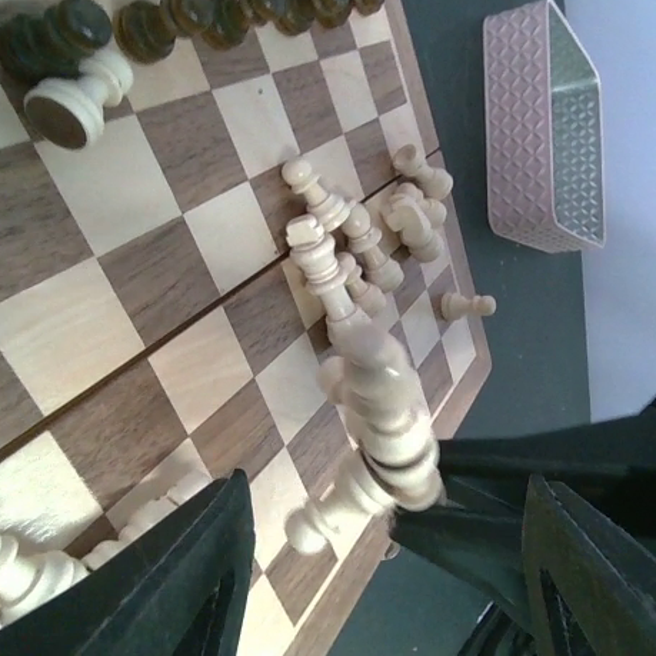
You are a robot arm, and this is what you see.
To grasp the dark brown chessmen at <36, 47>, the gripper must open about 1.6 cm.
